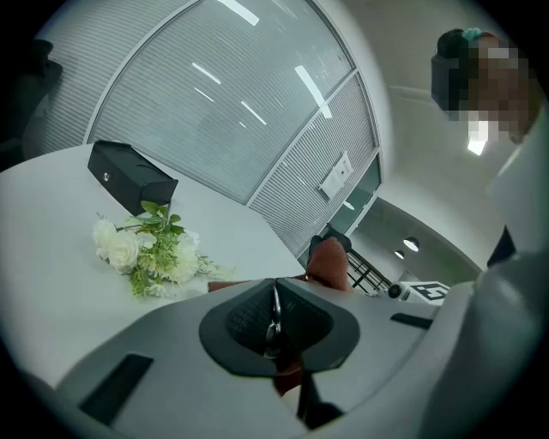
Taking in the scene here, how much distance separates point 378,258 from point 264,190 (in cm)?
308.5

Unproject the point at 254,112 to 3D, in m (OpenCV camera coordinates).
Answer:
(-0.112, -0.607, 0.630)

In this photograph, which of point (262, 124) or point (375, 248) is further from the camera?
point (375, 248)

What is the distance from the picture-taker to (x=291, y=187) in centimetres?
103.9

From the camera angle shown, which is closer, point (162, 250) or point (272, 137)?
point (162, 250)

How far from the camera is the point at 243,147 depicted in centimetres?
71.7

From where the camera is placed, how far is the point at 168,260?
0.473 ft

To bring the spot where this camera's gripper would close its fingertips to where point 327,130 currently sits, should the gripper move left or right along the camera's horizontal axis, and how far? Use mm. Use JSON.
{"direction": "right", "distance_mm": 435}

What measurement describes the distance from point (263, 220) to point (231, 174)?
371 mm

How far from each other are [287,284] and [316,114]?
1114mm

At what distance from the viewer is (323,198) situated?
4.316 feet

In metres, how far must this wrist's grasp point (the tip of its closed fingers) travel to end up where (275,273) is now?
0.325

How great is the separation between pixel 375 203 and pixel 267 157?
8.907 feet

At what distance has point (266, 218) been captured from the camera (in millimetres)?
1074

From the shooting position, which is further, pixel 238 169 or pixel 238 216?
pixel 238 169

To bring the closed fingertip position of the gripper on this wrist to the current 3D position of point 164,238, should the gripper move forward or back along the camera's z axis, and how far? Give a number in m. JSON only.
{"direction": "forward", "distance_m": 0.050}

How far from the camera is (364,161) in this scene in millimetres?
1366

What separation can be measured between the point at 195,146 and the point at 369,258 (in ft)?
11.683

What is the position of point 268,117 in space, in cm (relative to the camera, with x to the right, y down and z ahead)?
(-2.8, -61.0, 68.3)

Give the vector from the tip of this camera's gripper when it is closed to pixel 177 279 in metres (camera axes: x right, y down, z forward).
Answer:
(-0.160, 0.046, 0.057)

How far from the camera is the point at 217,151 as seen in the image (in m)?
0.657

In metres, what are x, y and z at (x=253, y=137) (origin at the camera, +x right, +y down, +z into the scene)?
(-0.122, -0.482, 0.710)

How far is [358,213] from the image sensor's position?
2046mm

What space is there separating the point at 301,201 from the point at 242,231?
2.587 ft

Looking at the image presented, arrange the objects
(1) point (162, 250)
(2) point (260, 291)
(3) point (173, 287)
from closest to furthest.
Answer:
1. (2) point (260, 291)
2. (1) point (162, 250)
3. (3) point (173, 287)

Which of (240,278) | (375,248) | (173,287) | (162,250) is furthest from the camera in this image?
(375,248)

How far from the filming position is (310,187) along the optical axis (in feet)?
3.738
